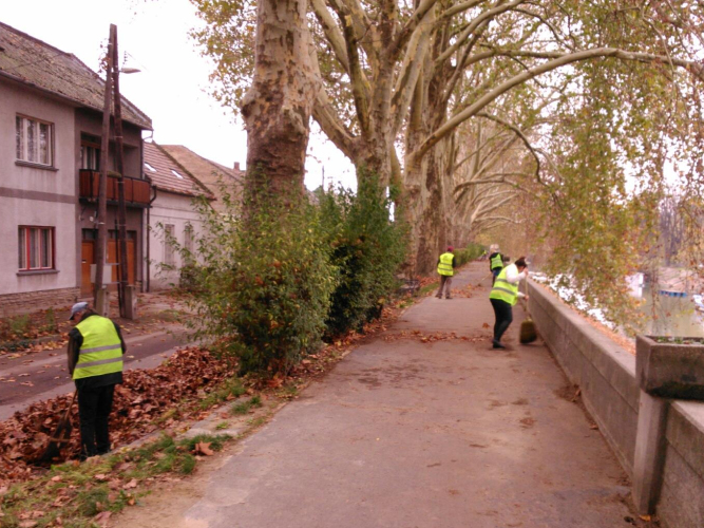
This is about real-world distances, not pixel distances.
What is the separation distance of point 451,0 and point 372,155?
581 centimetres

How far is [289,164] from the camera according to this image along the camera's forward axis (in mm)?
9252

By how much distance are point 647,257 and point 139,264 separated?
860 inches

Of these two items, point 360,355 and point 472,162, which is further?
point 472,162

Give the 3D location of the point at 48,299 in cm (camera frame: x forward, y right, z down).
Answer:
(2039, -1001, 116)

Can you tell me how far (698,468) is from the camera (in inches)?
137

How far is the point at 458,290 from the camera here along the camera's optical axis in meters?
26.2

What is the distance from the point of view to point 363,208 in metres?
11.9

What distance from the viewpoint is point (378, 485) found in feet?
15.7

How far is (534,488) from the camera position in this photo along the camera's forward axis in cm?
480

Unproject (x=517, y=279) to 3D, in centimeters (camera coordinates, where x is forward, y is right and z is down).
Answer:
(1061, 283, 26)

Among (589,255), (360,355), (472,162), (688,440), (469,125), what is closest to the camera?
(688,440)

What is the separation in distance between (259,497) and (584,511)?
233 centimetres

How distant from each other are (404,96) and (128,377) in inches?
468

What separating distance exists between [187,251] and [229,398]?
1.83m

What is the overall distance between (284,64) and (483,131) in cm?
3955

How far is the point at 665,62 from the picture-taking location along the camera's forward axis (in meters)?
12.1

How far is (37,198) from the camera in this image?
20111 millimetres

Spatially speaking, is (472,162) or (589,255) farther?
(472,162)

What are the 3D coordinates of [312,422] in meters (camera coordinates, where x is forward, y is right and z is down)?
(6.35, -0.40, 1.63)

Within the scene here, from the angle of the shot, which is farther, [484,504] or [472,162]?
[472,162]

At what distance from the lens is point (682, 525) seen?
3.70m

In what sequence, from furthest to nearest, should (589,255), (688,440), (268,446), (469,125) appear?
(469,125) → (589,255) → (268,446) → (688,440)
